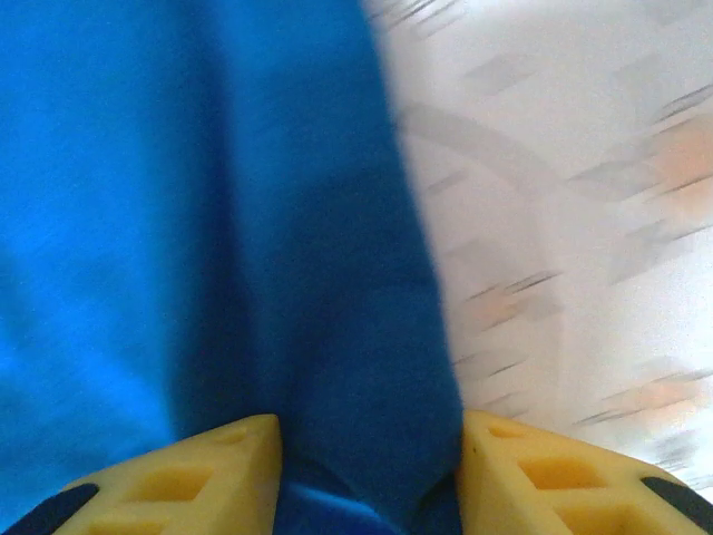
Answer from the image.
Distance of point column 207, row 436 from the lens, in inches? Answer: 3.1
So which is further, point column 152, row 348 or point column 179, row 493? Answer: point column 152, row 348
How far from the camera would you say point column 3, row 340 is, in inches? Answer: 4.1
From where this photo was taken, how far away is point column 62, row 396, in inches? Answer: 4.4
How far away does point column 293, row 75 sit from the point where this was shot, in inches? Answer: 3.3
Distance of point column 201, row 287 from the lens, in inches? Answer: 3.9
